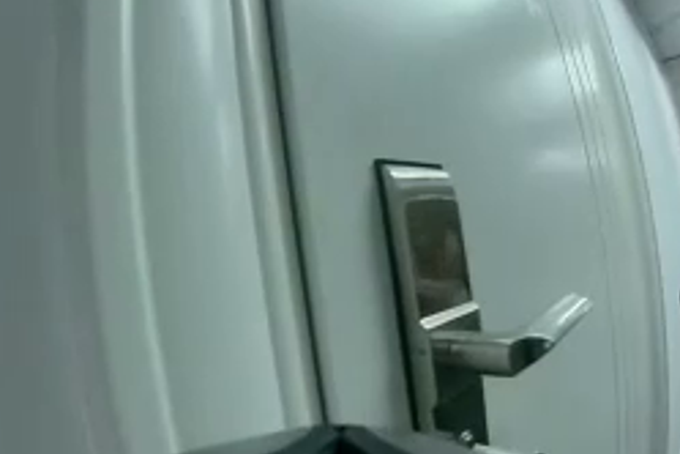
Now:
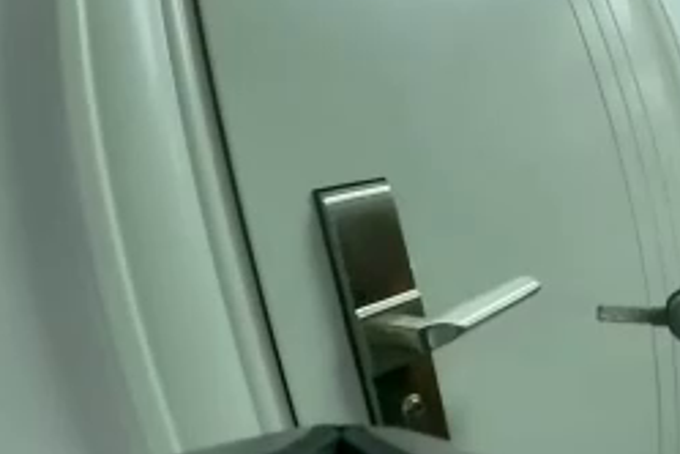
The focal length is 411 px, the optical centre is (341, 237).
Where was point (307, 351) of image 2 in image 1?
[359, 368]
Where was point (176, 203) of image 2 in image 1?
[218, 129]
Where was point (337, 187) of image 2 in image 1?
[399, 162]
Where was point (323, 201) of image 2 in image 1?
[386, 175]
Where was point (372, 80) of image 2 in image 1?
[427, 58]
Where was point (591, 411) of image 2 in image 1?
[578, 446]
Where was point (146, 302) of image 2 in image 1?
[162, 269]
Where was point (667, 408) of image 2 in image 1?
[623, 445]
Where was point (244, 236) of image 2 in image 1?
[293, 200]
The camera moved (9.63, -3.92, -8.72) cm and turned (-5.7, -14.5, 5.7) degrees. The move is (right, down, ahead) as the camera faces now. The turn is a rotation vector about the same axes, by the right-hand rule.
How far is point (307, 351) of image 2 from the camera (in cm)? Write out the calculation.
Match in image 1: (359, 368)
Lens distortion: small
With the camera's turn undone = (359, 368) rotated by (5.7, 14.5, -5.7) degrees = (476, 321)
Disparity in x = 476 - 307 = 169 px
Pixels from centre = 476 - 341 = 135 px
Depth = (focal length × move right - pixels from centre × move ahead) / disparity = (411 × 9.63 - 135 × (-8.72)) / 169 = (3957.93 - (-1177.2)) / 169 = 5135.13 / 169 = 30.4 cm
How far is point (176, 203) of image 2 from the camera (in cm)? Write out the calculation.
Match in image 1: (218, 129)
Lens distortion: too large to triangulate
Estimated depth ≈ 26.6 cm
